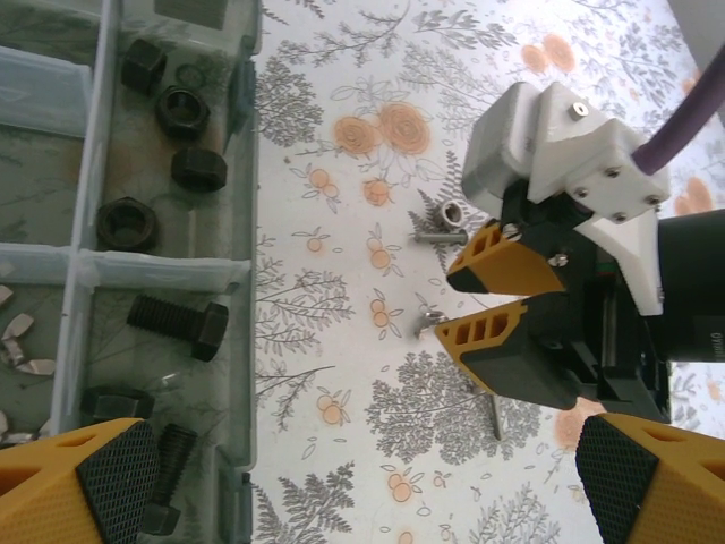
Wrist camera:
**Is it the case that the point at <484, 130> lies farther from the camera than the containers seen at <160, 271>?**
no

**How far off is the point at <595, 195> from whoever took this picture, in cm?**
Maybe 12 centimetres.

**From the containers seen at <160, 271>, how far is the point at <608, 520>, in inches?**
Approximately 7 inches.

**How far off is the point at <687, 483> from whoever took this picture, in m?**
That's 0.06 metres.

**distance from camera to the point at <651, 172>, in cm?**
Maybe 11 centimetres.

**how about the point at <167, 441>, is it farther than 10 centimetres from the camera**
yes

